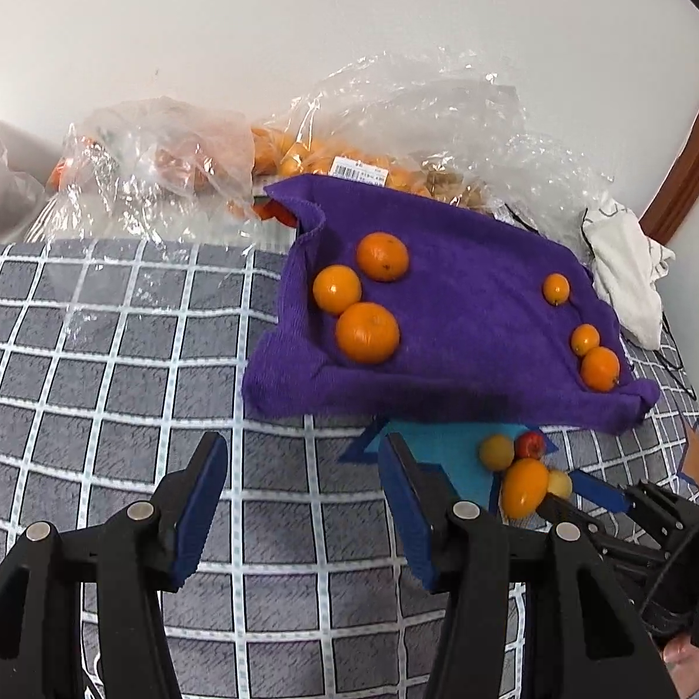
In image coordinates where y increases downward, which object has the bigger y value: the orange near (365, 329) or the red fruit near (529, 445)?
the red fruit
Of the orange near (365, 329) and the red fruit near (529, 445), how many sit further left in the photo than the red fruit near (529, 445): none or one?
one
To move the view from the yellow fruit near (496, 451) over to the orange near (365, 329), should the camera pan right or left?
left
